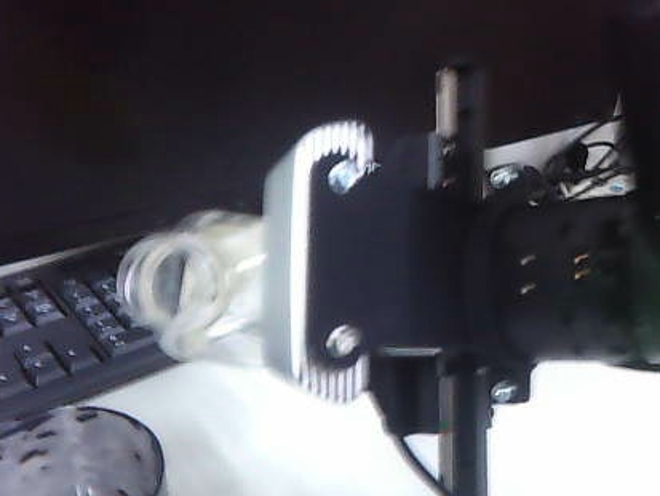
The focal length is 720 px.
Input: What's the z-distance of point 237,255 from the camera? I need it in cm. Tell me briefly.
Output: About 23.0 cm from the camera.
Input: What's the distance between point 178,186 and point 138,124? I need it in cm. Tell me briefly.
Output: 4.8 cm or so.
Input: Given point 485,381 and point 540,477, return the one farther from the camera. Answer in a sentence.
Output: Point 540,477 is deeper.
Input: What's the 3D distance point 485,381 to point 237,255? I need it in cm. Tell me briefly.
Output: ~9.8 cm
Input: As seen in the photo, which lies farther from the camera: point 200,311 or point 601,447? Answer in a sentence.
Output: That would be point 601,447.
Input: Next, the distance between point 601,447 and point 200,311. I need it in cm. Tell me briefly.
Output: Estimated: 29.1 cm.
